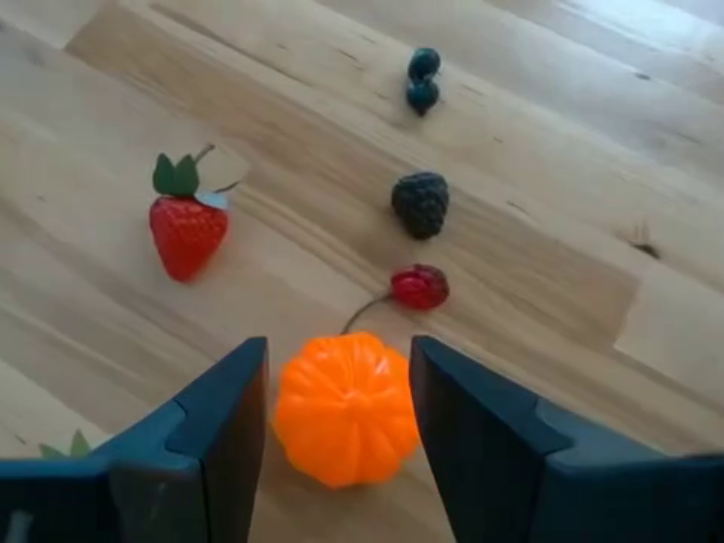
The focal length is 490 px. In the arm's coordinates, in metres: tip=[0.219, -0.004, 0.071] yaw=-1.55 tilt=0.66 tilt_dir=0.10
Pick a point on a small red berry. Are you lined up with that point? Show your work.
Small red berry: at (418, 284)
Where the gripper would land, going straight down: (341, 377)
Gap right in the image ≈ 0.032 m
Gap up in the image ≈ 0.037 m
Image right, in the arm's axes = (cos(yaw), sin(yaw)) = (cos(-1.55), sin(-1.55)) = (0.021, -1.000)
Image up, in the arm's axes = (-sin(yaw), cos(yaw)) = (1.000, 0.021)
Move = gap right × image right + gap up × image up = 0.032 × (0.021, -1.000) + 0.037 × (1.000, 0.021) = (0.038, -0.031) m
Target = tip + move = (0.219, -0.004) + (0.038, -0.031) = (0.257, -0.035) m
Distance to move = √(0.038² + (-0.031)²) = 0.049 m
Lined up (within 0.02 m)? 0.049 ≥ 0.02, so no
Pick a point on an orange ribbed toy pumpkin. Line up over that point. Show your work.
Orange ribbed toy pumpkin: at (344, 424)
Where the gripper would land, going straight down: (341, 377)
Gap right in the image ≈ 0.001 m
Gap up in the image ≈ -0.015 m
Image right, in the arm's axes = (cos(yaw), sin(yaw)) = (cos(-1.55), sin(-1.55)) = (0.021, -1.000)
Image up, in the arm's axes = (-sin(yaw), cos(yaw)) = (1.000, 0.021)
Move = gap right × image right + gap up × image up = 0.001 × (0.021, -1.000) + (-0.015) × (1.000, 0.021) = (-0.015, -0.001) m
Target = tip + move = (0.219, -0.004) + (-0.015, -0.001) = (0.204, -0.005) m
Distance to move = √((-0.015)² + (-0.001)²) = 0.015 m
Already lined up (within 0.02 m)? 0.015 < 0.02, so yes
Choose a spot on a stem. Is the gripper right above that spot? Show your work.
Stem: at (385, 296)
Where the gripper would land, going straight down: (341, 377)
Gap right in the image ≈ 0.020 m
Gap up in the image ≈ 0.037 m
Image right, in the arm's axes = (cos(yaw), sin(yaw)) = (cos(-1.55), sin(-1.55)) = (0.021, -1.000)
Image up, in the arm's axes = (-sin(yaw), cos(yaw)) = (1.000, 0.021)
Move = gap right × image right + gap up × image up = 0.020 × (0.021, -1.000) + 0.037 × (1.000, 0.021) = (0.037, -0.019) m
Target = tip + move = (0.219, -0.004) + (0.037, -0.019) = (0.256, -0.023) m
Distance to move = √(0.037² + (-0.019)²) = 0.042 m
Lined up (within 0.02 m)? 0.042 ≥ 0.02, so no
